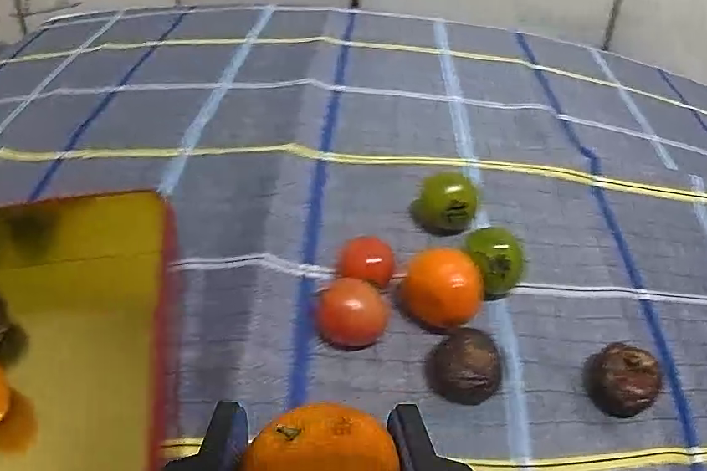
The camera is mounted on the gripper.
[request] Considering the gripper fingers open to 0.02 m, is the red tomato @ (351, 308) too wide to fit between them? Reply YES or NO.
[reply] YES
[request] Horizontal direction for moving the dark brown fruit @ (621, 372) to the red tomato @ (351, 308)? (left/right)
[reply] Left
